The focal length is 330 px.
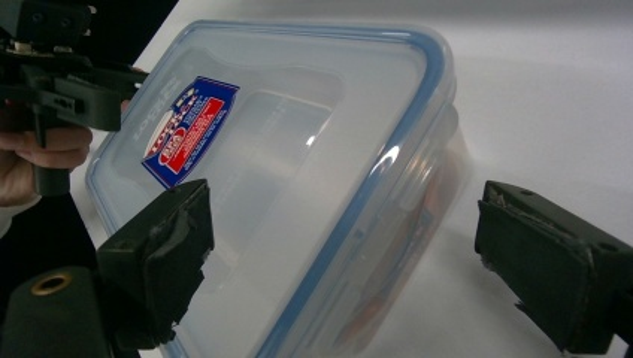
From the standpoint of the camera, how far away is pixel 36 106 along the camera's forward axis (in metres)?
0.20

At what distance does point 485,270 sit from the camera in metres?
0.12

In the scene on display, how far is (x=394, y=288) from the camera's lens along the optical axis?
0.460 ft

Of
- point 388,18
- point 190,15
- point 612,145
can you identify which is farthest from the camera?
point 190,15

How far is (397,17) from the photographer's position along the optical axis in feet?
0.67

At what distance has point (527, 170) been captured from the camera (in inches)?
5.06

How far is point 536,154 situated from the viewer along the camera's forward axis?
12.9 cm

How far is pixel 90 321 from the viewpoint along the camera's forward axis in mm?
50

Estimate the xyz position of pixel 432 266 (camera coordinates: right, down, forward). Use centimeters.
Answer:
(4.8, 3.7, 13.5)

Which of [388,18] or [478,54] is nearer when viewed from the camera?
[478,54]

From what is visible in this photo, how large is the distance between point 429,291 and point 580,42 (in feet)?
0.40

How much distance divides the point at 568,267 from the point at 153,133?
170 mm

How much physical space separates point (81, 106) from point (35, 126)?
0.204ft

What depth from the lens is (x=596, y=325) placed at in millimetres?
63

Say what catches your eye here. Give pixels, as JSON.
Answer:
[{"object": "box", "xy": [299, 170]}]

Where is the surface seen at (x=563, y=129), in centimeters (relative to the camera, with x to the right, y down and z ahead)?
(9.8, -2.0, 12.7)

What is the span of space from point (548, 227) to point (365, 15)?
198 mm

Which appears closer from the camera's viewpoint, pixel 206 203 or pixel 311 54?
pixel 206 203
